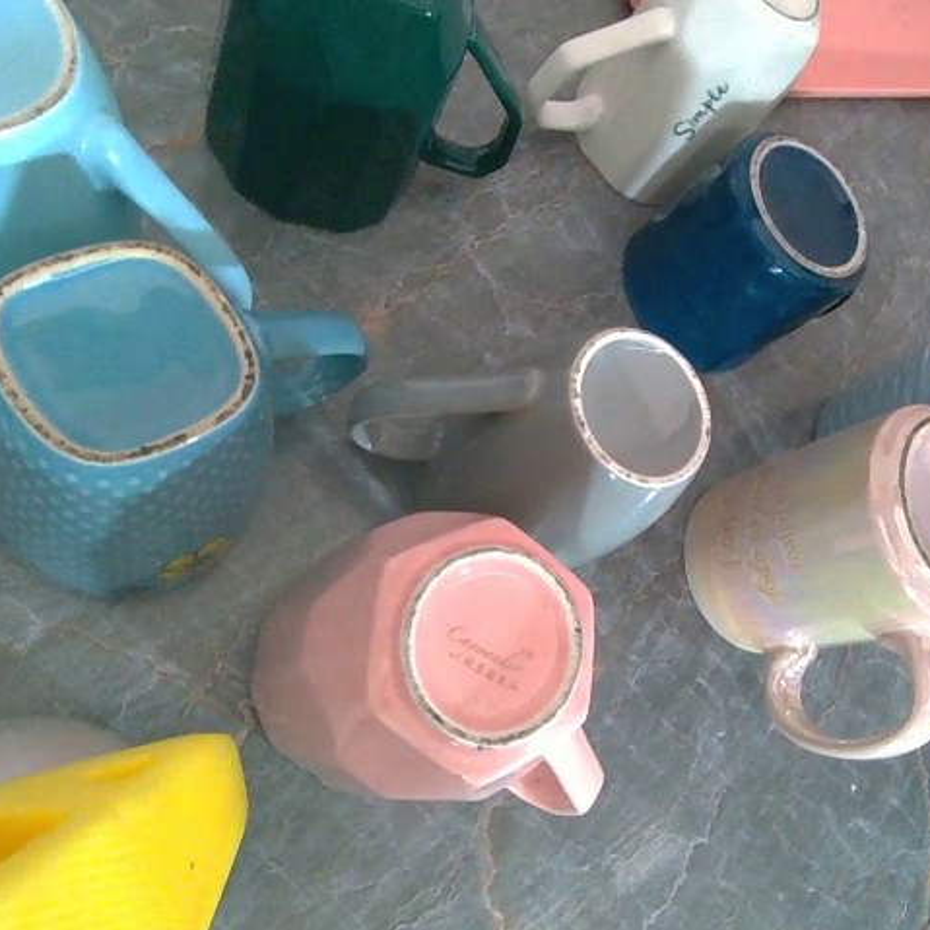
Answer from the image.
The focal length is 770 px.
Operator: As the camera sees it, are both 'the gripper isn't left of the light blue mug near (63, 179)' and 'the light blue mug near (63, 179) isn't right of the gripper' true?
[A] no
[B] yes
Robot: B
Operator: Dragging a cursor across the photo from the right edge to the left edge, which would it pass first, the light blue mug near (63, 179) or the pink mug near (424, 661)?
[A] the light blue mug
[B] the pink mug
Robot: B
